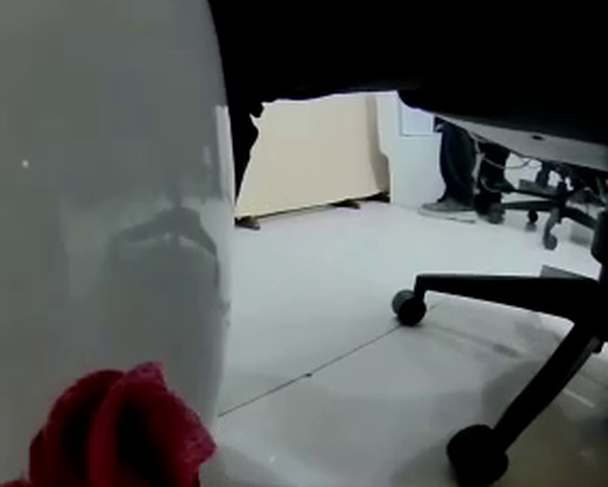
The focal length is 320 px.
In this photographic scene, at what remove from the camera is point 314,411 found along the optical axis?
17.03 inches

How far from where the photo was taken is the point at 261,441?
365 mm

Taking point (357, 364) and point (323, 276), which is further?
point (323, 276)

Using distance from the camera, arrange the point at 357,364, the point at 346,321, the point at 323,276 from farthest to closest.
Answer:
1. the point at 323,276
2. the point at 346,321
3. the point at 357,364

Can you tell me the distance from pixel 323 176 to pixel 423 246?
3.689 ft

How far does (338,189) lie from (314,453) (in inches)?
86.00

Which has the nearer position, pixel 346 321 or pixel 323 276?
pixel 346 321

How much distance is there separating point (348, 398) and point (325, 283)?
0.490m

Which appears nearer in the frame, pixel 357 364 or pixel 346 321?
pixel 357 364

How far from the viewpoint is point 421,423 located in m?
0.416

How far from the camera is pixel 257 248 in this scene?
1.321m

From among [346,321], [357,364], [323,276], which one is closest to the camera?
[357,364]

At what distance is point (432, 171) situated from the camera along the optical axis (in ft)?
7.760

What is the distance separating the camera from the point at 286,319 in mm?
716

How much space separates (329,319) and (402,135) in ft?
6.891

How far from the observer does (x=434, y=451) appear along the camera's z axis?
0.366m

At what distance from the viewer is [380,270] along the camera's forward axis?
3.476ft

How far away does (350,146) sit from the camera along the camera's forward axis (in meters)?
2.494

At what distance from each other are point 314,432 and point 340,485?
0.091 meters

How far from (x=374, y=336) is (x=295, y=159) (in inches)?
66.79

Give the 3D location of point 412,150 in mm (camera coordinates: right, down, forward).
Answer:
(768, -651, 2449)

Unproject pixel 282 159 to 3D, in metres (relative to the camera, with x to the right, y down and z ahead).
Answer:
(-0.117, -0.523, 2.114)

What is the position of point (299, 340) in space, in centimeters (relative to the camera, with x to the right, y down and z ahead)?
(-0.2, 18.5, 62.7)
